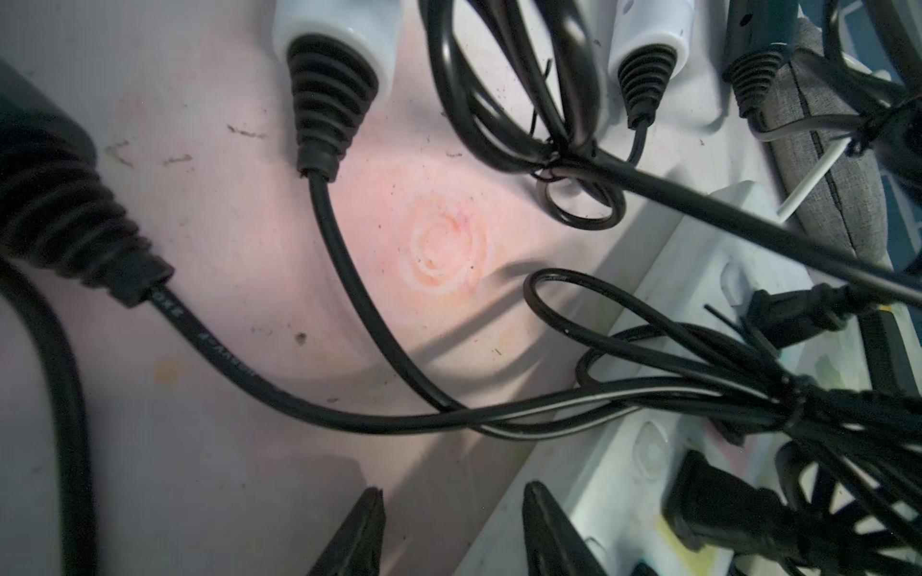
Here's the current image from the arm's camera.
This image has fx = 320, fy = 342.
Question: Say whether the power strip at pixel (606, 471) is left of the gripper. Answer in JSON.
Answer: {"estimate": false}

